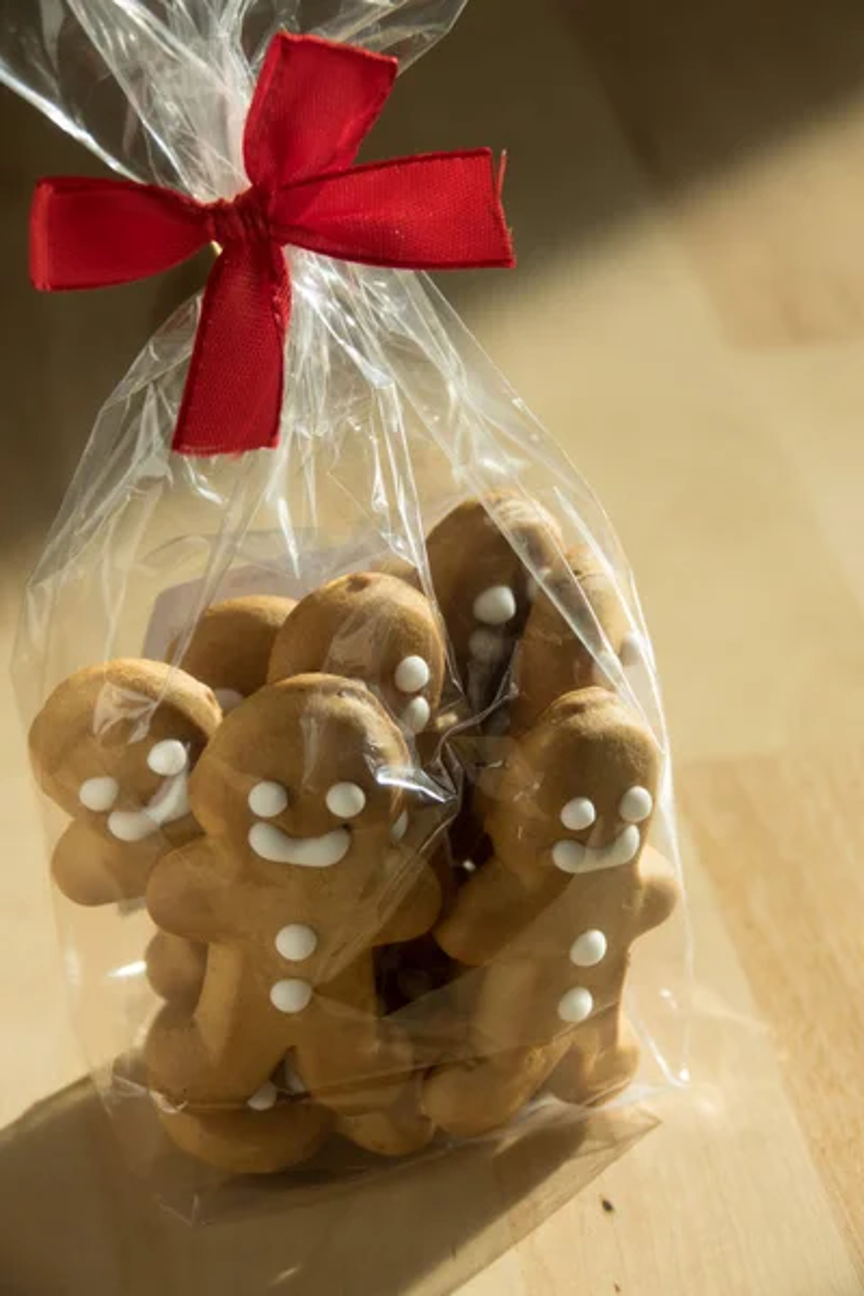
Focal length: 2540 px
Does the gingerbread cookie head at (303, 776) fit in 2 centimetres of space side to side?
nope

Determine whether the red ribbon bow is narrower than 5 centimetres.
nope

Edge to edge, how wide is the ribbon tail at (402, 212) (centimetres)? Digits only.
1.8

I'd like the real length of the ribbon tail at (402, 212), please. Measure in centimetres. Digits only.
3.7

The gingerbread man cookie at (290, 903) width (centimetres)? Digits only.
4.4

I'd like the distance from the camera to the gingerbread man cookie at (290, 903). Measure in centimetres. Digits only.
39.2

